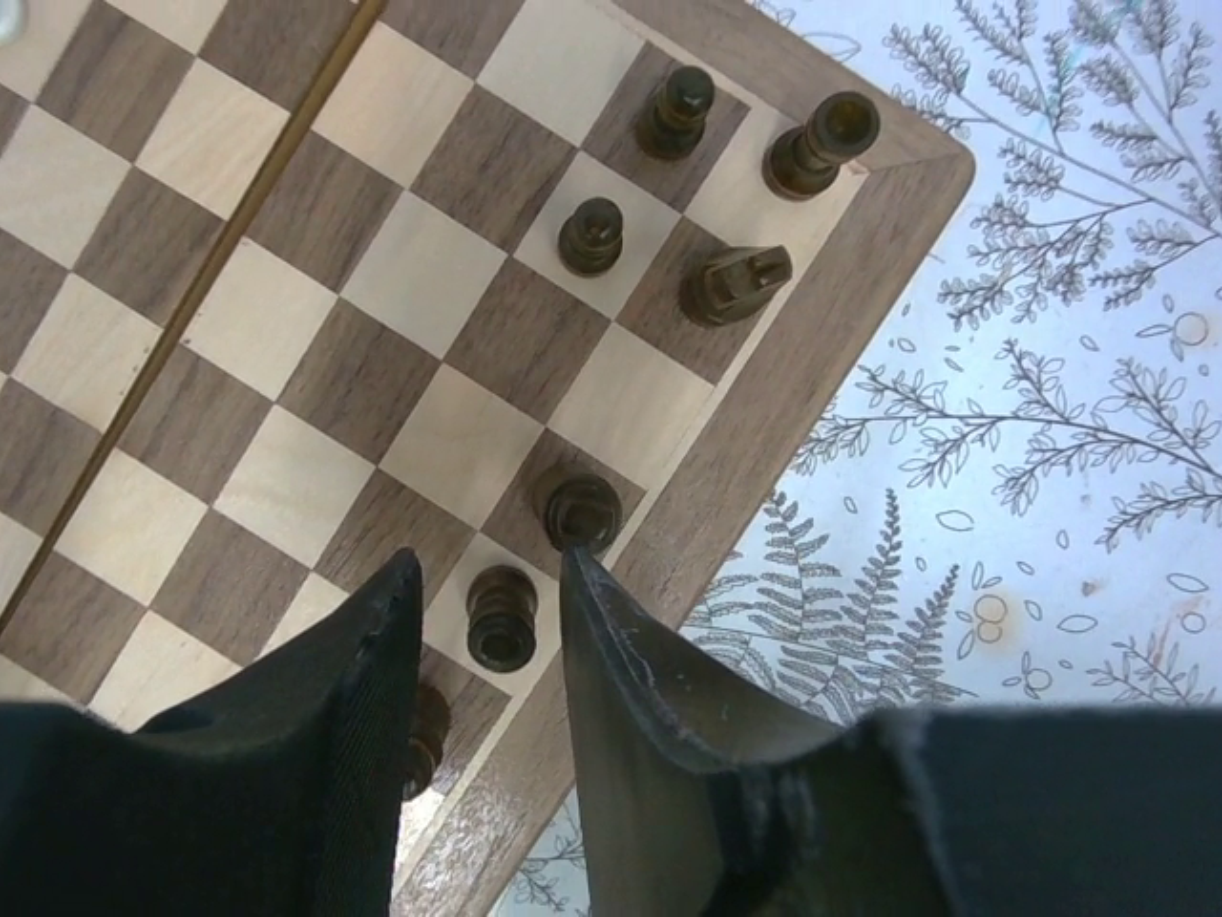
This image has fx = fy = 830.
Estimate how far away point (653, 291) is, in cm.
20.2
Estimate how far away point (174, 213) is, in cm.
20.3
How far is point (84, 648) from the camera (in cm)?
20.8
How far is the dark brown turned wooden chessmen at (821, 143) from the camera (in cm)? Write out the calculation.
True span ≈ 3.0 cm
Edges: (774, 191), (868, 97)
Apparent span = √((868 − 774)² + (191 − 97)²) = 133 px
Distance from the camera = focal length × true span / apparent span = 830 × 3.0 / 133 = 18.7 cm
